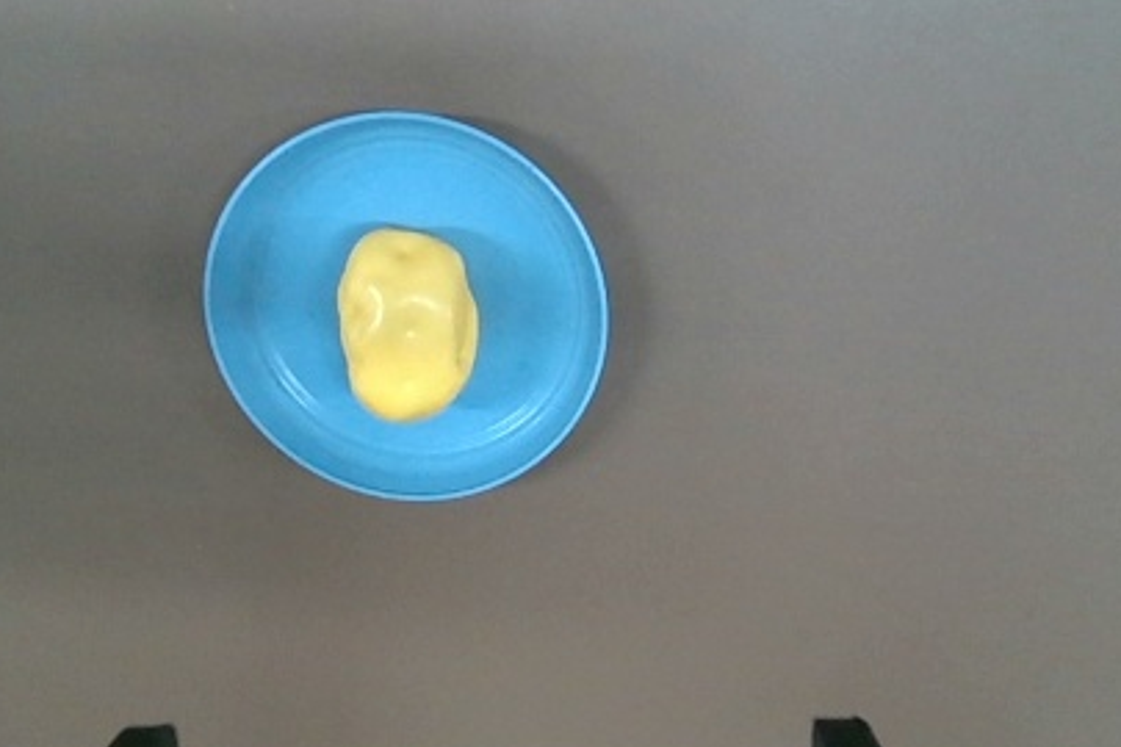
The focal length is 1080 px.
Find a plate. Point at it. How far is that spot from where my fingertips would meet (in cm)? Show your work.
Where the fingertips would meet: pixel (498, 740), depth: about 16.4 cm
Plate: pixel (386, 167), depth: about 51.4 cm
Forward = object depth - fingertip depth = 51.4 - 16.4 = 35.0 cm
Right of the fingertips: about -7.7 cm
Down from the fingertips: about -14.7 cm
Straight-line distance = sqrt(forward^2 + right^2 + down^2) = sqrt(35.0^2 + (-7.7)^2 + (-14.7)^2) = 38.7 cm
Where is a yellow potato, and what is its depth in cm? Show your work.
Location: (405, 297)
Edge pixels: (408, 231), (408, 419)
Span in the image = 419 - 231 = 188 px
Actual span: about 8.8 cm
Depth = focal length * actual span / span in the image = 1080 * 8.8 / 188 = 50.6 cm
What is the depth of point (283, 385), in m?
0.552
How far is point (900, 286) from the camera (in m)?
0.524
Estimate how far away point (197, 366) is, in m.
0.565
